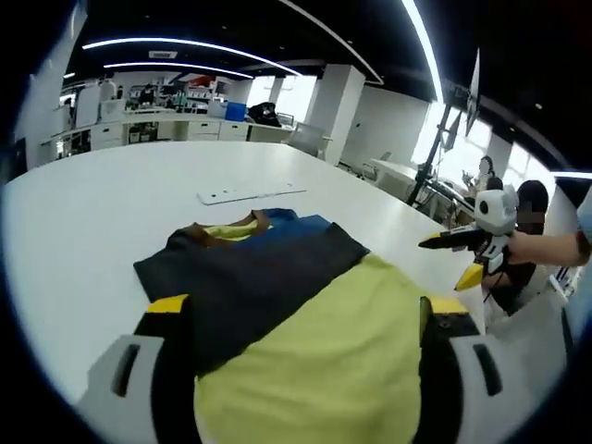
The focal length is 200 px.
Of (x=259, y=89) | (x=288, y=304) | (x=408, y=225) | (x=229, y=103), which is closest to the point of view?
(x=288, y=304)

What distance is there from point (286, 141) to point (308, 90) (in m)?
3.081

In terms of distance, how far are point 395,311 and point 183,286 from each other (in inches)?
10.47

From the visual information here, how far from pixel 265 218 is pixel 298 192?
0.664 ft

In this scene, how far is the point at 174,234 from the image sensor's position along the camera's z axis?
0.221m

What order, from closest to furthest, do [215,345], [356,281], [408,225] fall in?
[215,345] → [356,281] → [408,225]

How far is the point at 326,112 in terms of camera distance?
385.3 centimetres

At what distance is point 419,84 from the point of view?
3.119 m

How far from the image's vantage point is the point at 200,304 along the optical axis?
0.155m

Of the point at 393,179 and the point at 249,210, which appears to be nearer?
the point at 249,210

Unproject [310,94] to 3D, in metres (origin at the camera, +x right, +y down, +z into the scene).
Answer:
(0.155, -3.409, 4.676)

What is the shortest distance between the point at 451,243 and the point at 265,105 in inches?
152.45

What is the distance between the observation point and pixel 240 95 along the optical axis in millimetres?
5660

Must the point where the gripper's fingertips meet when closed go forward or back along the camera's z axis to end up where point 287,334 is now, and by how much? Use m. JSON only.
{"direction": "forward", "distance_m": 0.043}

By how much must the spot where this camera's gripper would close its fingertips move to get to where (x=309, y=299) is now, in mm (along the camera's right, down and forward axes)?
(8, 46, 92)

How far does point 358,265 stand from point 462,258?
1.441ft

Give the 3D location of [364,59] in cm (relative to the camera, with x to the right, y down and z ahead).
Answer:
(126.5, -330.9, 295.5)

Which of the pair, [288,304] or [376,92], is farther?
[376,92]

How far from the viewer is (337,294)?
0.234m

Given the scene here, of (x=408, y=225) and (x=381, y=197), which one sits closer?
(x=408, y=225)

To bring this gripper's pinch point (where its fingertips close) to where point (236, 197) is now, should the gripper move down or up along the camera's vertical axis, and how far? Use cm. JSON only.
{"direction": "up", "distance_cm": 9.2}

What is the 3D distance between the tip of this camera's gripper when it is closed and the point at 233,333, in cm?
8.4

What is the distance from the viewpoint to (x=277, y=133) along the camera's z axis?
8.987ft

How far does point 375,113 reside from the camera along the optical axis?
435.2 centimetres

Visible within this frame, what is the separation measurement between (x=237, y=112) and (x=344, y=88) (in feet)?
8.586

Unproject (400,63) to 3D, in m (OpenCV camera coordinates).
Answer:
(1.898, -3.060, 2.615)

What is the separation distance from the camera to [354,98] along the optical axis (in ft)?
12.506
